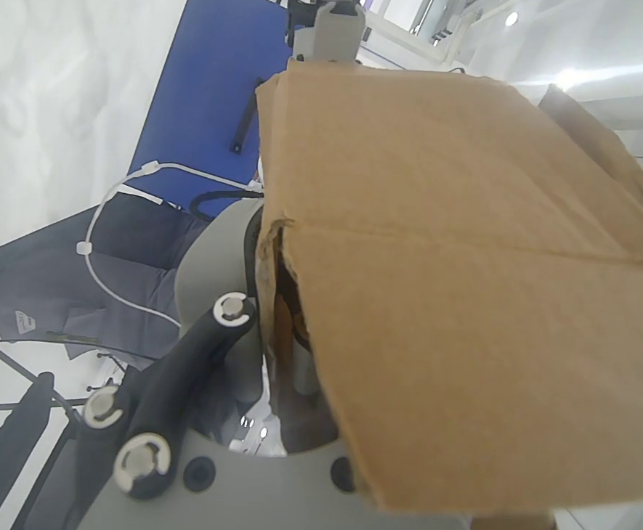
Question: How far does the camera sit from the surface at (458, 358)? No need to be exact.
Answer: 7 centimetres

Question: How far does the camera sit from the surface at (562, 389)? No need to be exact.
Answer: 7 centimetres

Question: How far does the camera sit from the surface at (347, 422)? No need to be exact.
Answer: 6 centimetres

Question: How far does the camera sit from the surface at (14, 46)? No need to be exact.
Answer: 18 centimetres

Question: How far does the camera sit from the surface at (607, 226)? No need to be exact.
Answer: 10 centimetres

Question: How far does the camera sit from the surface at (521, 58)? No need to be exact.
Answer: 547 centimetres

